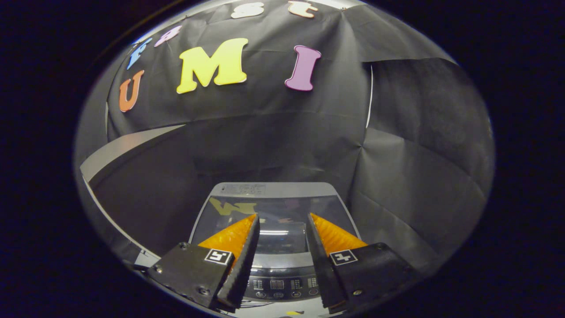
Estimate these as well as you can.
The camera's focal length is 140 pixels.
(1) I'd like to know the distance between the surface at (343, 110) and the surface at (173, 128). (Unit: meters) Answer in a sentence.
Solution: distance from the surface at (343, 110) to the surface at (173, 128) is roughly 0.696 meters
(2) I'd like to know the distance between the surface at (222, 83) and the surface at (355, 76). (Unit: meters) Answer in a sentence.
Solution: distance from the surface at (222, 83) to the surface at (355, 76) is roughly 0.514 meters
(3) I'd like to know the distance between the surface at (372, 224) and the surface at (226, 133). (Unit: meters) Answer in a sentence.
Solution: distance from the surface at (372, 224) to the surface at (226, 133) is roughly 0.755 meters
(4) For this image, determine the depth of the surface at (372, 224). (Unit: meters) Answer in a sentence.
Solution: Relative to the camera, the surface at (372, 224) sits at a depth of 0.488 meters.
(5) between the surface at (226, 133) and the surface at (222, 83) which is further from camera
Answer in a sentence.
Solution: Between the surface at (226, 133) and the surface at (222, 83), the object deeper in the scene is the surface at (226, 133).
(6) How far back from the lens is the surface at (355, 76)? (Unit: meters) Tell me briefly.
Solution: The depth of the surface at (355, 76) is 0.422 meters.
